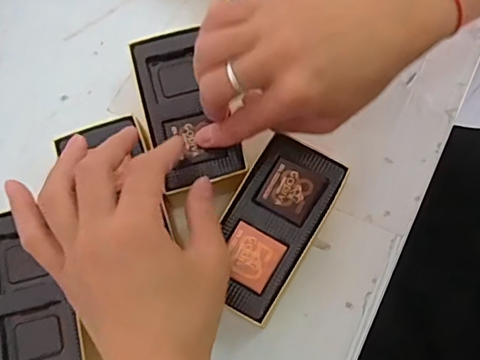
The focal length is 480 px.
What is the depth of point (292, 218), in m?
0.290
